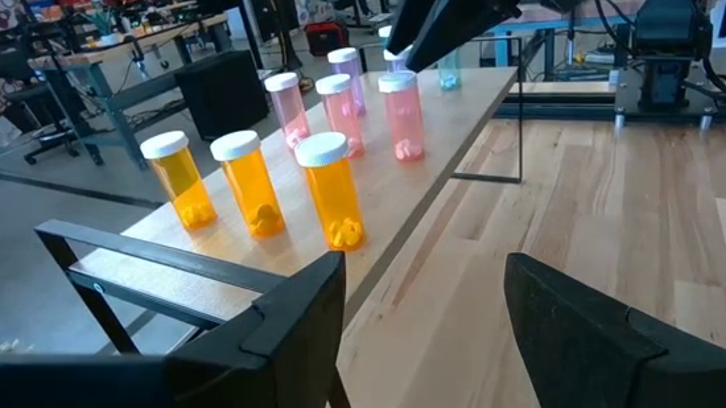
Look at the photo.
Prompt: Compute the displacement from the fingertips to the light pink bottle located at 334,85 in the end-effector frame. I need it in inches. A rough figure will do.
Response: left 2 inches / up 1 inch / forward 9 inches

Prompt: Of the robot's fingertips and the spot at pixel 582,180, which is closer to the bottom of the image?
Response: the robot's fingertips

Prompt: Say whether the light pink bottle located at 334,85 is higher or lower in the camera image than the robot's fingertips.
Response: higher

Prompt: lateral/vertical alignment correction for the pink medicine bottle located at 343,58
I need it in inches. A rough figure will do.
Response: left 2 inches / up 2 inches

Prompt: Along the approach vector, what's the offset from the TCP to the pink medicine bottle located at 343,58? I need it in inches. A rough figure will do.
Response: 13 inches

